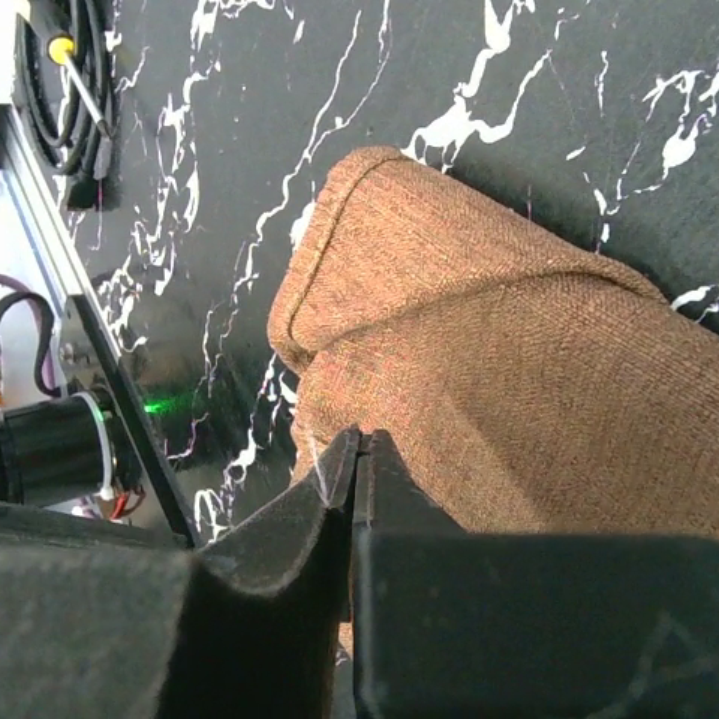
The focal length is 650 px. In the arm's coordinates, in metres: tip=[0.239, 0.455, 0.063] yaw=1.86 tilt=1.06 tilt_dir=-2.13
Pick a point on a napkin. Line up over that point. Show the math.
Napkin: at (595, 435)
Spot straight below the gripper: (450, 421)
Offset right in the image ≈ 0.042 m
Offset up in the image ≈ 0.004 m
Image right, in the arm's axes = (cos(yaw), sin(yaw)) = (cos(1.86), sin(1.86)) = (-0.285, 0.958)
Image up, in the arm's axes = (-sin(yaw), cos(yaw)) = (-0.958, -0.285)
Move = offset right × image right + offset up × image up = 0.042 × (-0.285, 0.958) + 0.004 × (-0.958, -0.285) = (-0.016, 0.039) m
Target = tip + move = (0.239, 0.455) + (-0.016, 0.039) = (0.223, 0.494) m
Distance to move = √((-0.016)² + 0.039²) = 0.042 m
Lined up before moving (within 0.02 m)? 0.042 ≥ 0.02, so no
